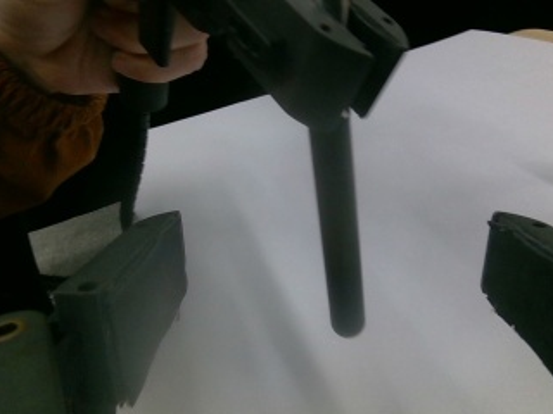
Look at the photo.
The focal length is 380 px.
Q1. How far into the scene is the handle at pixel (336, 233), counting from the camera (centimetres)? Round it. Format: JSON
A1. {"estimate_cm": 11}

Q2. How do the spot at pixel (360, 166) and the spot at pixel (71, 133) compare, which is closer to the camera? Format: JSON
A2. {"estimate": "spot at pixel (71, 133)"}

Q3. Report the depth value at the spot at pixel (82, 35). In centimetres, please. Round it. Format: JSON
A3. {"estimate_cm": 18}

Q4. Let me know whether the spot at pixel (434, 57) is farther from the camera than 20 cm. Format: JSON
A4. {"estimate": true}

